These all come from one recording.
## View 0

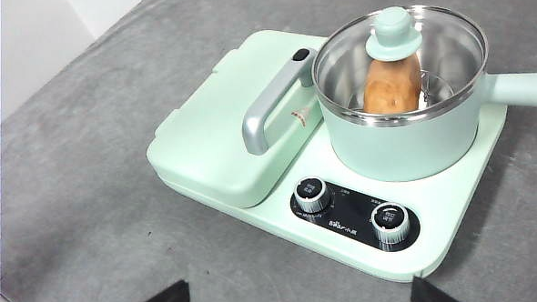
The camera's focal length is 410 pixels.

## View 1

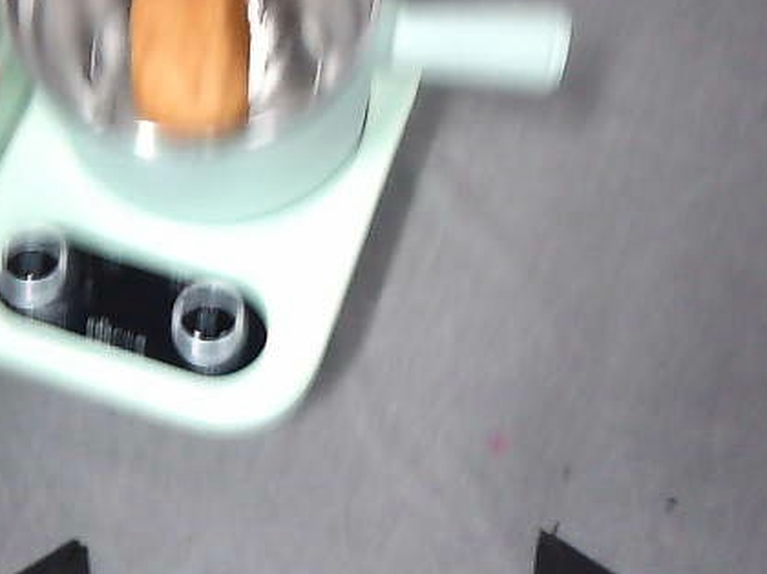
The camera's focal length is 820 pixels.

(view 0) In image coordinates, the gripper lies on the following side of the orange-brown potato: left.
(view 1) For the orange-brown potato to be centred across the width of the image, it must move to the right.
